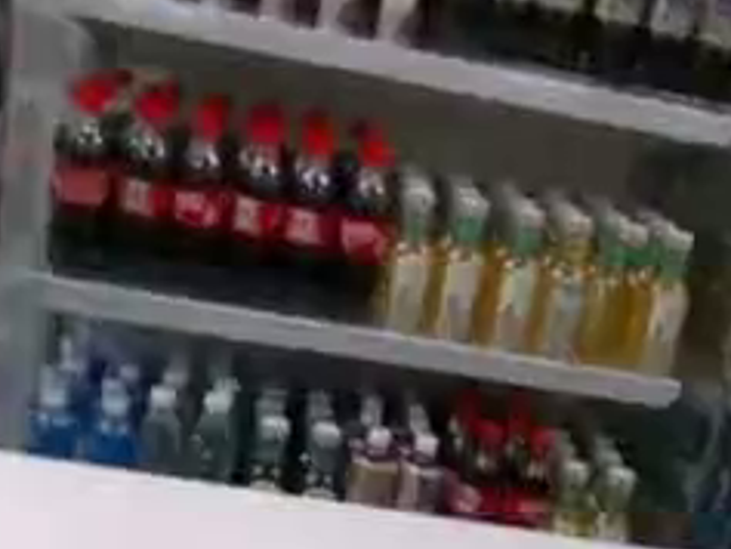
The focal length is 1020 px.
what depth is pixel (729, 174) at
About 1.37 m

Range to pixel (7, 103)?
About 1.18 m

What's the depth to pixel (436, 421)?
About 1.48 m

